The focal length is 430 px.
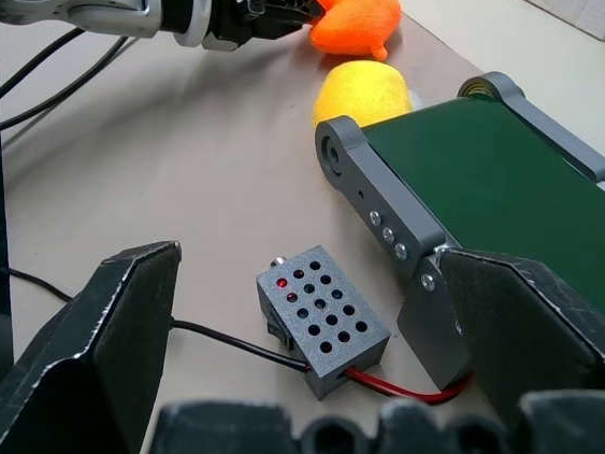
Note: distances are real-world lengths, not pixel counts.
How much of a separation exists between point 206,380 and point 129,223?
119 millimetres

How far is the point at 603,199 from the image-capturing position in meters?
0.20

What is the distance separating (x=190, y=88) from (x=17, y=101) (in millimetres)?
145

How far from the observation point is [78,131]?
1.060ft

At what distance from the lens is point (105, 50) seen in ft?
1.28

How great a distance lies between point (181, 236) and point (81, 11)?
0.16 m

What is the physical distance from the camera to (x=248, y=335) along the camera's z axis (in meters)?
0.22

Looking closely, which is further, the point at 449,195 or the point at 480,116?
the point at 480,116

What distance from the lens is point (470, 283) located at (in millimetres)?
91

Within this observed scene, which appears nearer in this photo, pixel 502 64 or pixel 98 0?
pixel 98 0

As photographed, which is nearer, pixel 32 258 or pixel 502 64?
pixel 32 258

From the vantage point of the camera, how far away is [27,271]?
0.802 ft

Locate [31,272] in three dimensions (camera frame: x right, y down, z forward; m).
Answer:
(-0.162, 0.027, 0.244)

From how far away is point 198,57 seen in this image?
15.37 inches

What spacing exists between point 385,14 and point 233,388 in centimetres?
31.8

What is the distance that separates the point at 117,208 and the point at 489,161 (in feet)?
0.73

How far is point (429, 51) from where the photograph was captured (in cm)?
39.2

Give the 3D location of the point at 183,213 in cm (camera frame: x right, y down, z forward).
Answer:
(-7.8, -0.9, 27.3)

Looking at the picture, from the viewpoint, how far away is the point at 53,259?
24.9 cm

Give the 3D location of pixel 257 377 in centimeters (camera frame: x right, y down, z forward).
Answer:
(-2.2, 7.4, 20.7)

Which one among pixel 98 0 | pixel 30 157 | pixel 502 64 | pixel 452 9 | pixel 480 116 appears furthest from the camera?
pixel 452 9

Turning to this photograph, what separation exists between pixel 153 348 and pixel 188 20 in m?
0.29

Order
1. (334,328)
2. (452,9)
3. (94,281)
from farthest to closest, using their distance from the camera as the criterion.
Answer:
(452,9) → (334,328) → (94,281)
